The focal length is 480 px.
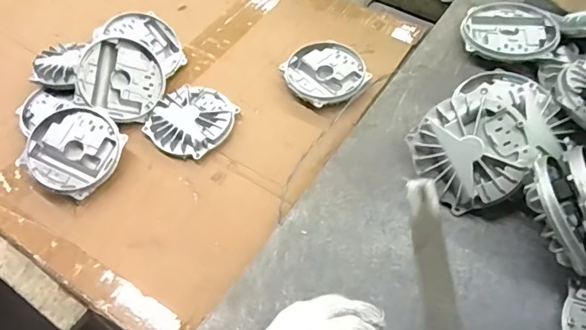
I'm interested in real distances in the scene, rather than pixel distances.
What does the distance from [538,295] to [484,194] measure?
0.099m

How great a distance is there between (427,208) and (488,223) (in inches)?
7.39

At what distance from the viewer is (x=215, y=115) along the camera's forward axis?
62.2 centimetres

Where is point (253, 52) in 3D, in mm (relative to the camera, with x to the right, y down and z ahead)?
(-59, -169, 719)

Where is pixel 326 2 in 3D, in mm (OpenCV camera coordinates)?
(55, -264, 778)

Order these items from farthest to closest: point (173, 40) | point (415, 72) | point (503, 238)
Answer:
1. point (173, 40)
2. point (415, 72)
3. point (503, 238)

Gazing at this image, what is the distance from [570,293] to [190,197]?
404mm

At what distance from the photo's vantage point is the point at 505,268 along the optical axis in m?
0.437

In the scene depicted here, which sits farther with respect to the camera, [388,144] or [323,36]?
[323,36]

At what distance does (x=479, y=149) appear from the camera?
17.82 inches

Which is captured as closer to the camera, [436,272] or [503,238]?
[436,272]

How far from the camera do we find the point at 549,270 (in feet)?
1.414

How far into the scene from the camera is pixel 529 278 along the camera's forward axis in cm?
42.9

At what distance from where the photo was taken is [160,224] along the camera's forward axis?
55.7cm

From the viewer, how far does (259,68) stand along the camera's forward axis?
27.49 inches

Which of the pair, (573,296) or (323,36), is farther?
(323,36)

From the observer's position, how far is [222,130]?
606 mm

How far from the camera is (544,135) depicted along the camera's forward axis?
0.471m

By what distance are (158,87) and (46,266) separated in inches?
10.41

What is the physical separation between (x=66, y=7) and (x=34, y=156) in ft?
1.099

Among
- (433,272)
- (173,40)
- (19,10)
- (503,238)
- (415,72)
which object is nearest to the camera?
(433,272)

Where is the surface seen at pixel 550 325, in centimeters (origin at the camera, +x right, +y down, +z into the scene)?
(21.9, 13.6, 40.6)

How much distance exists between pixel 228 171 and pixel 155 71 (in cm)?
18.3
